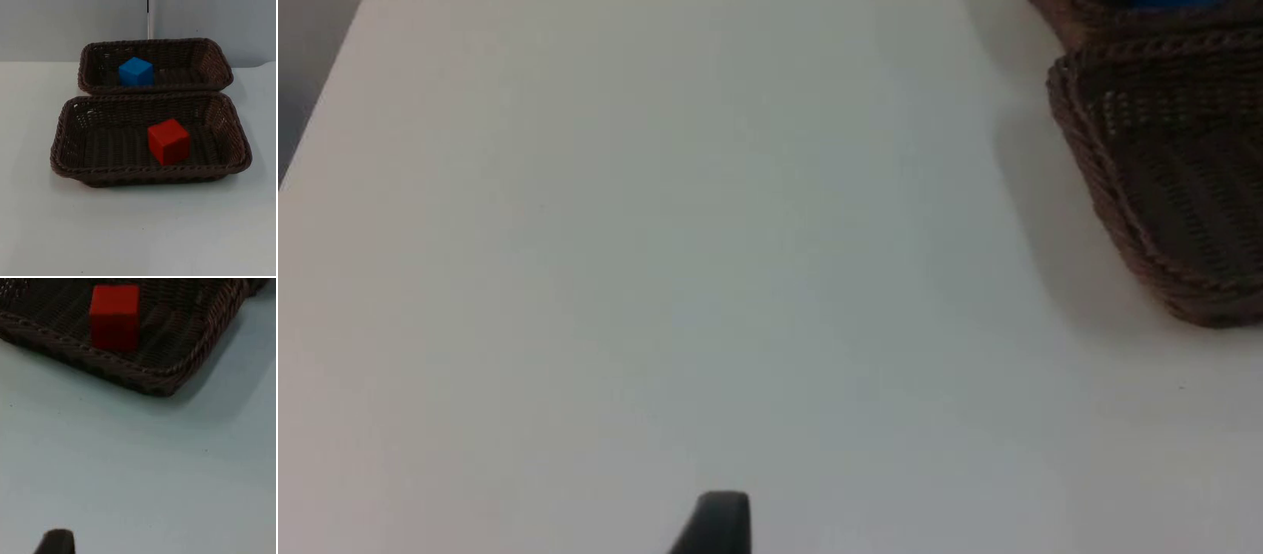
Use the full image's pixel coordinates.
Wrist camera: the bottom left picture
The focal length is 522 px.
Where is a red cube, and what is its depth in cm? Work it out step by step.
Location: (113, 316)
Edges: (89, 318), (139, 318)
Span in pixels = 139 - 89 = 50 px
Actual span ≈ 5.1 cm
Distance = focal length × actual span / span in pixels = 522 × 5.1 / 50 = 53.2 cm
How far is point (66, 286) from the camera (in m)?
0.650
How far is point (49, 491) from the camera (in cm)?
46.5
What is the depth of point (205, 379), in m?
0.554
